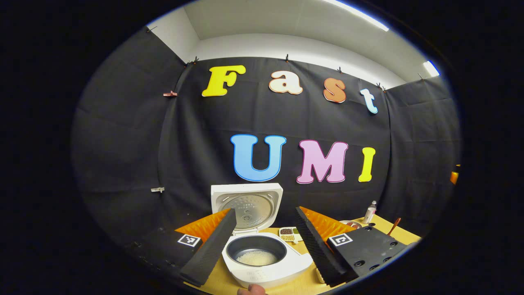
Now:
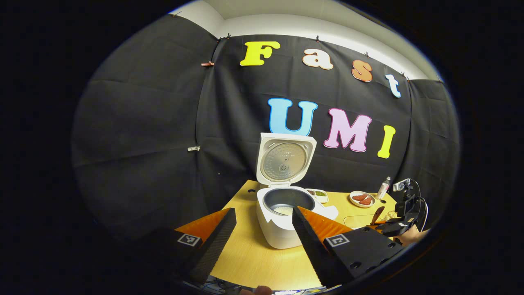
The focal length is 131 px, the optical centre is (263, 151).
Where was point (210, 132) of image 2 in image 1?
[173, 172]
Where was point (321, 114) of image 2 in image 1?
[291, 148]
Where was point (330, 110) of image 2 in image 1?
[301, 143]
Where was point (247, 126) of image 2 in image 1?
[210, 167]
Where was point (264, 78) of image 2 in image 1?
[227, 111]
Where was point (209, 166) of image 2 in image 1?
[176, 208]
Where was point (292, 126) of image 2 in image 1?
[259, 165]
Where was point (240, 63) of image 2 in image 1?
[203, 93]
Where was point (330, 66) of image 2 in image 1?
[300, 90]
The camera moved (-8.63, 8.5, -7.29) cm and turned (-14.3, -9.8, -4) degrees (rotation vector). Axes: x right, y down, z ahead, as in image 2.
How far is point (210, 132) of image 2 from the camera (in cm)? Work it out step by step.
In image 1: (173, 172)
Lens distortion: too large to triangulate
Estimated depth ≈ 89.4 cm
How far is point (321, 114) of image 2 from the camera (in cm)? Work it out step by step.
In image 1: (291, 148)
Lens distortion: too large to triangulate
Estimated depth ≈ 78.1 cm
